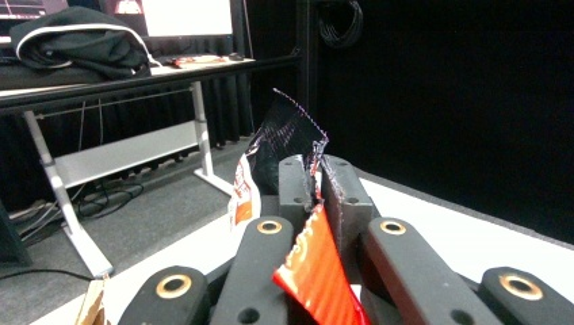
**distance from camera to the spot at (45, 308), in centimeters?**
I'd estimate 105.7 centimeters.

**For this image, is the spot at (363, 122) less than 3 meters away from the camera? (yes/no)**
Yes.

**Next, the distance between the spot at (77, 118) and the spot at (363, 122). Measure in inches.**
The distance is about 56.0 inches.

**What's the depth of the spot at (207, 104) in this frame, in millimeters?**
The depth is 2084 millimeters.

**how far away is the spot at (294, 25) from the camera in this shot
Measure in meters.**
About 1.352 meters.

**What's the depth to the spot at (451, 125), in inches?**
45.1 inches from the camera.

